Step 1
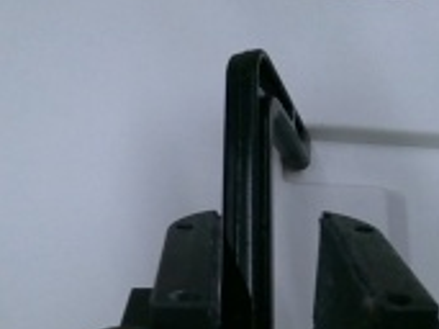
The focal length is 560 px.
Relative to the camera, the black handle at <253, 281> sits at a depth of 83 mm.
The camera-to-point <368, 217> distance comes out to 148 mm.
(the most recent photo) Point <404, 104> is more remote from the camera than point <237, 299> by 73 mm.
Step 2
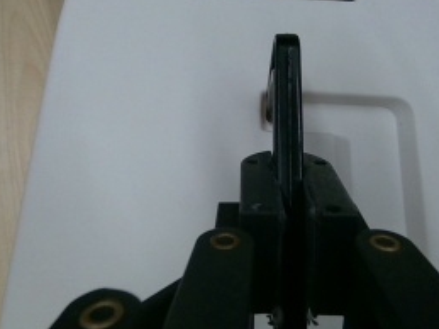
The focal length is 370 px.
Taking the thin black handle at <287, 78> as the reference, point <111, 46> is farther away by 35 mm.
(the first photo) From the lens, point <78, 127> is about 144 mm away.
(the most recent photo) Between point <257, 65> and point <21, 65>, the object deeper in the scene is point <21, 65>.
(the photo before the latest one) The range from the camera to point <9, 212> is 134 mm.
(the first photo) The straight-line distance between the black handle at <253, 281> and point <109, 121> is 76 mm.
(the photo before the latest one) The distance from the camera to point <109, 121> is 145 mm.
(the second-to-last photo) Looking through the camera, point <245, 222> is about 84 mm away.
